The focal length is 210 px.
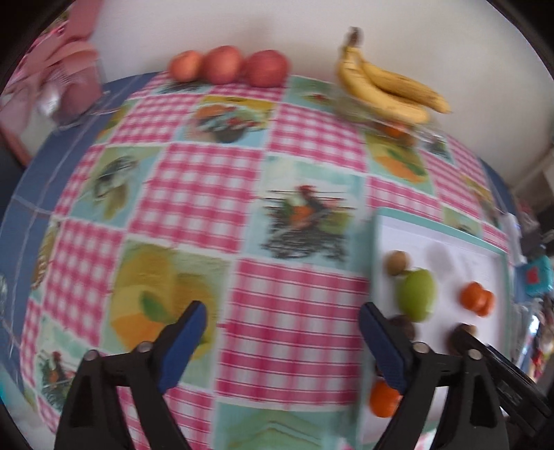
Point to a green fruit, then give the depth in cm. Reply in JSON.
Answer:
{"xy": [416, 294], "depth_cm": 15.0}

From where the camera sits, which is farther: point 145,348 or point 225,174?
point 225,174

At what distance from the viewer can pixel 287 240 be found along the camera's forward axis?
0.192 meters

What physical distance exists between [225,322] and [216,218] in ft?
0.308

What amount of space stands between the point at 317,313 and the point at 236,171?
161 mm

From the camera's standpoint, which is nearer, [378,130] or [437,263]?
[437,263]

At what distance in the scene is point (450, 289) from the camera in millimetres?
192

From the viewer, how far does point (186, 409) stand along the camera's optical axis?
125mm

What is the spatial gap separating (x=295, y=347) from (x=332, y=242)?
3.97 inches

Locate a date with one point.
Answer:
[402, 327]

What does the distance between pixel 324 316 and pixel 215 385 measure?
109 millimetres

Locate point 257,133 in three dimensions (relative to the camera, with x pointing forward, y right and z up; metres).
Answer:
(0.232, -0.028, 0.134)

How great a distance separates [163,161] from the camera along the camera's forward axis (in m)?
0.206

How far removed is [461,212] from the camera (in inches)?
9.22

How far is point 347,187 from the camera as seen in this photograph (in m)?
0.220

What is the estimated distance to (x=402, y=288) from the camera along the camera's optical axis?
163 millimetres

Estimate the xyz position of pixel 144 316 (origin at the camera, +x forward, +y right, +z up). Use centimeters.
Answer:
(15.0, -11.8, -6.3)

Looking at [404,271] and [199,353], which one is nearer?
[199,353]

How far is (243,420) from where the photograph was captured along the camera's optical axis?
0.423 feet

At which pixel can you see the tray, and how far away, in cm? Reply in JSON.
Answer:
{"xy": [433, 239], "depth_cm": 21.2}
